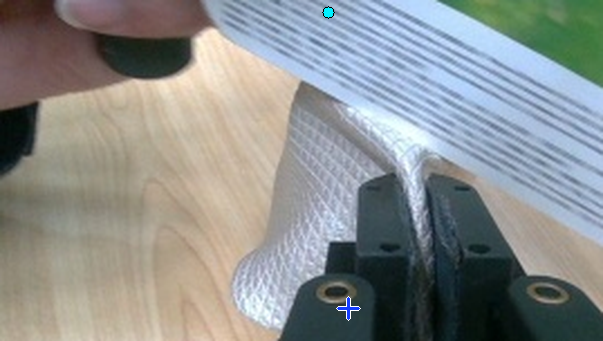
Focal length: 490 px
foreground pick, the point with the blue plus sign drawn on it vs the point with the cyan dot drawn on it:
the point with the blue plus sign drawn on it
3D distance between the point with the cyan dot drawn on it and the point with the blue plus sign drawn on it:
2.3 inches
